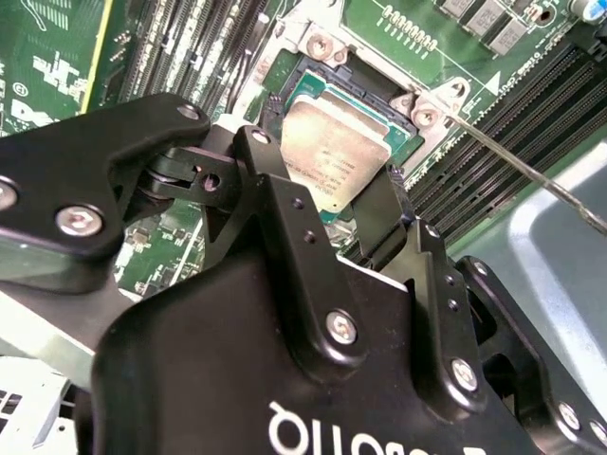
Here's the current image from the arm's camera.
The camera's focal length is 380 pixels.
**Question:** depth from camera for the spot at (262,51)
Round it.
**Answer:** Somewhere near 13 cm.

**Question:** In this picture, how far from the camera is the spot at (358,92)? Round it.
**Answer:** Around 14 cm.

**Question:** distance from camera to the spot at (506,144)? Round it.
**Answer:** Roughly 15 cm.

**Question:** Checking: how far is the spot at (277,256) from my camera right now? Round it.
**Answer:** 8 cm, roughly.

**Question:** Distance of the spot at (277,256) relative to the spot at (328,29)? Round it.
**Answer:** That's roughly 8 cm.

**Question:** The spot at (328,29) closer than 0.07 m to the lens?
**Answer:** Nope

